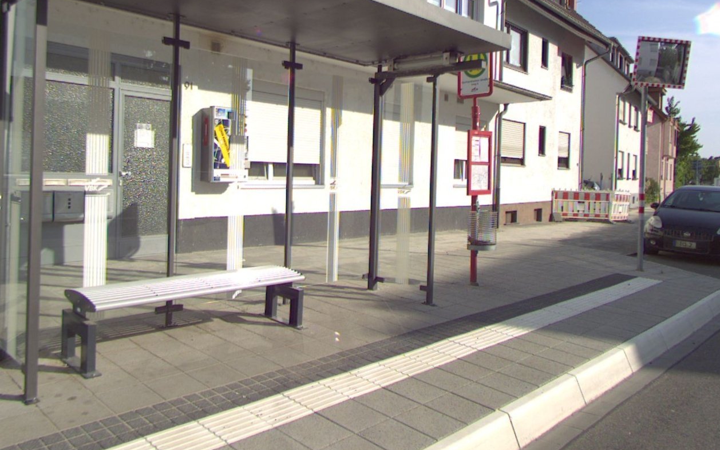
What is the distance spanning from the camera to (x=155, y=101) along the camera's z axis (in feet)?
23.6

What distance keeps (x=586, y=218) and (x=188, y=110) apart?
1715 centimetres

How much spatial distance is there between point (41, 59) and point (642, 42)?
8.80 metres

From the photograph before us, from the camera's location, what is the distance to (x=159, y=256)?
7.16 m

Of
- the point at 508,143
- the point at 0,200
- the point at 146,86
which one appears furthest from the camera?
the point at 508,143

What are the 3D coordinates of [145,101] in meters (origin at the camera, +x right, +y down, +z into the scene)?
(-2.80, -1.55, 7.05)

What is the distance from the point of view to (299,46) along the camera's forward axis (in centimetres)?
537

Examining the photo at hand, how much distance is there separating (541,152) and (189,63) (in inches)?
556

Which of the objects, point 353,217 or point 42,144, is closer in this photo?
point 42,144

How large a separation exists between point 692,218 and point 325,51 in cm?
902

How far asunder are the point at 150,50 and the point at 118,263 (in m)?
2.67

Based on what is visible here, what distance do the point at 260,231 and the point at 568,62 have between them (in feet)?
55.9

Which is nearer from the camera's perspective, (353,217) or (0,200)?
(0,200)

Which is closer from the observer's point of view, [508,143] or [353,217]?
[353,217]

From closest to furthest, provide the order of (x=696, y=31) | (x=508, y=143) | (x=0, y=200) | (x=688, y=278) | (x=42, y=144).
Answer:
(x=42, y=144)
(x=0, y=200)
(x=688, y=278)
(x=696, y=31)
(x=508, y=143)

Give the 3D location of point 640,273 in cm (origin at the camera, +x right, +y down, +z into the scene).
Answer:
(395, 64, 878)

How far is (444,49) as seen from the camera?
18.0 feet

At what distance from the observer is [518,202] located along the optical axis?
17868 mm

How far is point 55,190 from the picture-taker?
19.9 feet

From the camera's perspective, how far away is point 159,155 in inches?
291

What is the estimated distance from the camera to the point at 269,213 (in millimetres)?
8955

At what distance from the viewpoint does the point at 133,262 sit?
21.6ft

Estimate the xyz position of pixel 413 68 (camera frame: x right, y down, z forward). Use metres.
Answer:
(0.54, -1.55, 5.88)
